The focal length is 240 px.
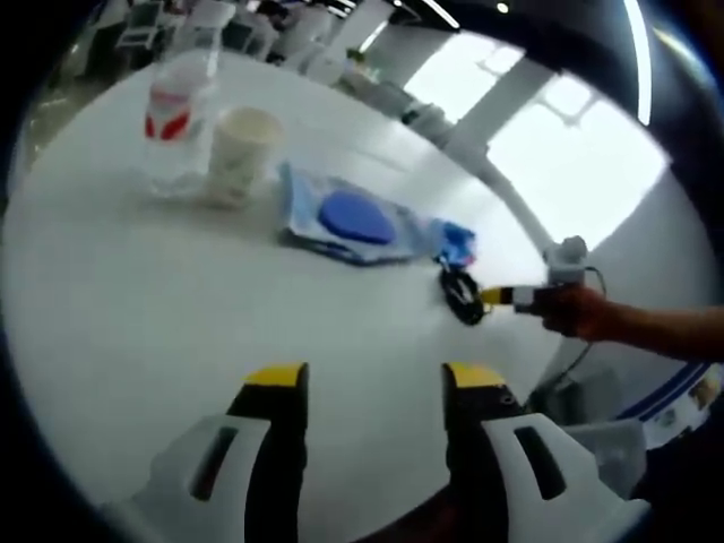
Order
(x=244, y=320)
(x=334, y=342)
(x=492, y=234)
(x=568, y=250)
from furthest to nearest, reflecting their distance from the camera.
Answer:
(x=492, y=234)
(x=568, y=250)
(x=334, y=342)
(x=244, y=320)

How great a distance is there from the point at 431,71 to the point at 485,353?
4423mm

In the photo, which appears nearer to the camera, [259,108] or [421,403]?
[421,403]

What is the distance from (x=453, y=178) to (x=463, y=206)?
0.265m

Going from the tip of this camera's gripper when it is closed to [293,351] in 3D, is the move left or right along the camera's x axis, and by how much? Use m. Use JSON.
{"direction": "left", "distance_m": 0.055}

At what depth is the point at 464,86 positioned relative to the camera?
258.6 cm

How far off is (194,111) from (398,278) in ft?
0.890

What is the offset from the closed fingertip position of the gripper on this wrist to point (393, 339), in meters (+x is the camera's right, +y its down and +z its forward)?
(0.023, 0.021, 0.101)

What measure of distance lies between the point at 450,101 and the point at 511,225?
8.938ft

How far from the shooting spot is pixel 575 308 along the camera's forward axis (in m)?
0.243

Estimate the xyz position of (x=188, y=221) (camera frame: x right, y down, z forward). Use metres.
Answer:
(-0.159, -0.039, 0.162)

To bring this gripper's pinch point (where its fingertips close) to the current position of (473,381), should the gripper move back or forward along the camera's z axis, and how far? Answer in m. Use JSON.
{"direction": "back", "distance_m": 0.038}

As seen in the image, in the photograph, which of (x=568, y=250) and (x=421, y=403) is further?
(x=568, y=250)

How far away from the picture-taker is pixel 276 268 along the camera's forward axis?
0.196 meters

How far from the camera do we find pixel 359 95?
2919mm

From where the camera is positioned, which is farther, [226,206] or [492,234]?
[492,234]

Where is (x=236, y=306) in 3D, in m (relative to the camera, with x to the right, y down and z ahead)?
(-0.099, 0.029, 0.155)

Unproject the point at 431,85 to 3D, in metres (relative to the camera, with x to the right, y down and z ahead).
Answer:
(0.981, -2.948, 3.031)

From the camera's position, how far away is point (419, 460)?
0.154 m

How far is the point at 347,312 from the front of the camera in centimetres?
21.4

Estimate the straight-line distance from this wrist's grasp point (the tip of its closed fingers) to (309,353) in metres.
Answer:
0.065

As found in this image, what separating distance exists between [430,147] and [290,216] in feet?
3.551

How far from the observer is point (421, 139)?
3.524 feet

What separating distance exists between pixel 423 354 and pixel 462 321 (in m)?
0.108

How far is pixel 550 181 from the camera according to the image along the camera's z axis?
186.2 cm

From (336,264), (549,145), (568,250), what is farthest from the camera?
(549,145)

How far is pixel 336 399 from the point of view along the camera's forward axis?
157 mm
